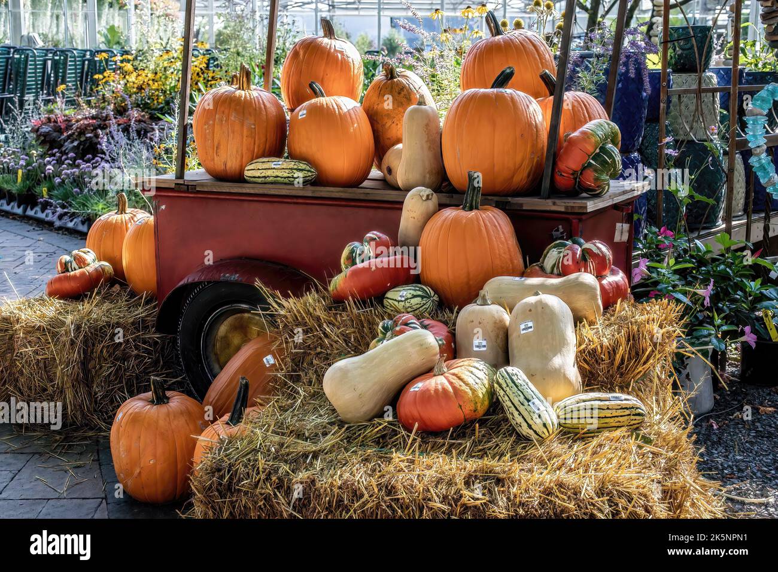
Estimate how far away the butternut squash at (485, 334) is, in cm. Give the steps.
Endpoints: (485, 290), (485, 362)
Real span ≈ 23.4 cm
Span in the image = 362 − 290 = 72 px
Focal length ≈ 730 px
Distance = focal length × real span / span in the image = 730 × 23.4 / 72 = 237.2 cm
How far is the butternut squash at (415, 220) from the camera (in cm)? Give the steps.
Endpoints: (430, 189), (398, 245)
Real span ≈ 25.6 cm
Span in the image = √((430 − 398)² + (245 − 189)²) = 64 px
Distance = focal length × real span / span in the image = 730 × 25.6 / 64 = 292.0 cm
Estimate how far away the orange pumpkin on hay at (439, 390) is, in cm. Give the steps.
Endpoints: (398, 397), (492, 397)
Real span ≈ 26.6 cm
Span in the image = 492 − 398 = 94 px
Distance = focal length × real span / span in the image = 730 × 26.6 / 94 = 206.6 cm
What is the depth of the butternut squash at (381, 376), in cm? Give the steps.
Endpoints: (328, 400), (440, 353)
Real span ≈ 36.5 cm
Span in the image = √((440 − 328)² + (400 − 353)²) = 121 px
Distance = focal length × real span / span in the image = 730 × 36.5 / 121 = 220.2 cm
